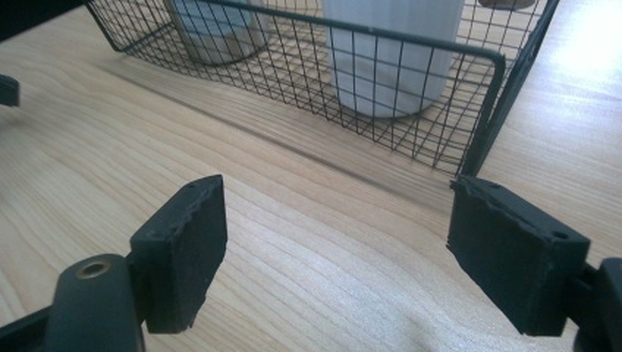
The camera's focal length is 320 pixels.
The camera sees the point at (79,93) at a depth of 12.2 inches.
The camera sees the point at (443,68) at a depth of 7.8 inches.
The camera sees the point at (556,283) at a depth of 2.6 inches.
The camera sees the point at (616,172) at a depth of 6.7 inches.
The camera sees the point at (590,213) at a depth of 6.2 inches.
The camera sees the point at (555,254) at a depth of 2.5 inches.
